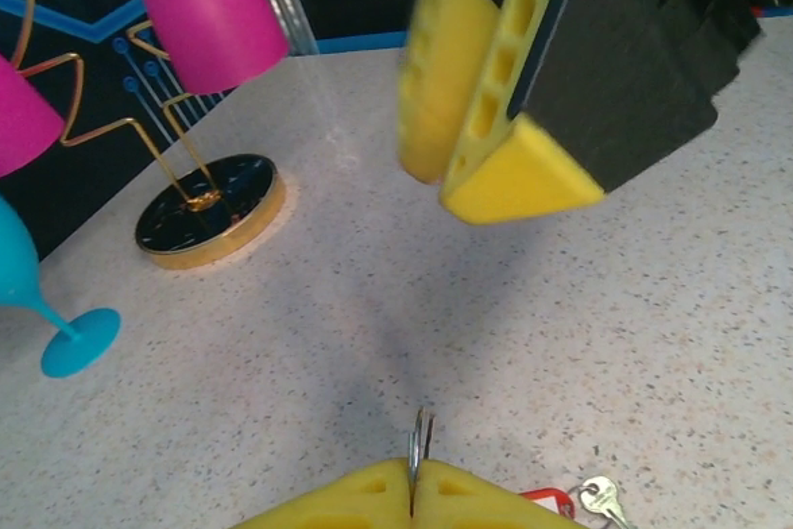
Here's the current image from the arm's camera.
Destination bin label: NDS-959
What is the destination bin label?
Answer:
The destination bin label is NDS-959.
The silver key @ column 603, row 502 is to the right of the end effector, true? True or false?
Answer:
True
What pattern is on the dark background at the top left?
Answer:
It has blue lines ending in small circles, like a circuit board.
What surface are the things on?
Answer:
They are on a pale, speckled countertop.
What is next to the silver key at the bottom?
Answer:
A red tag is next to the silver key.
